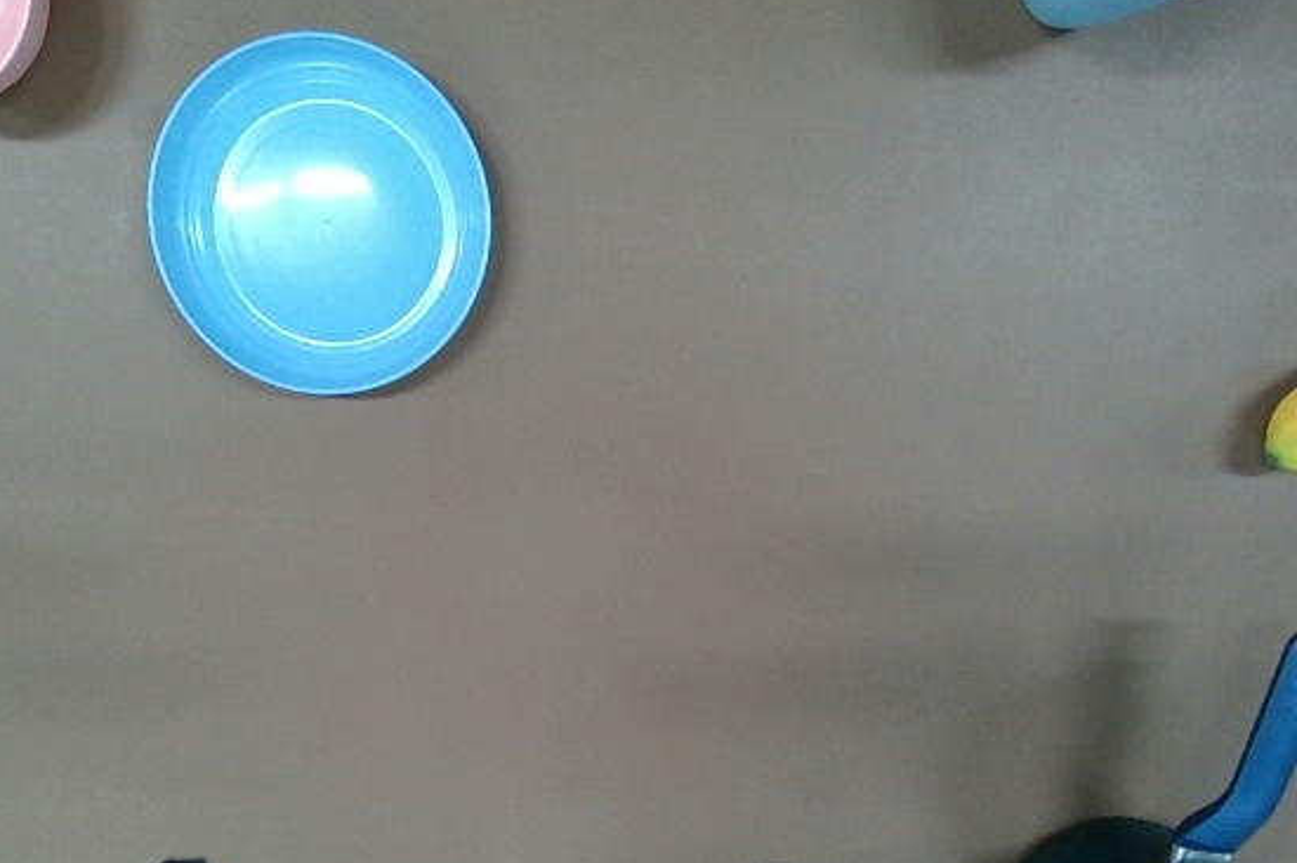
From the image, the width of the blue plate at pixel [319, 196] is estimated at 7.8 inches.
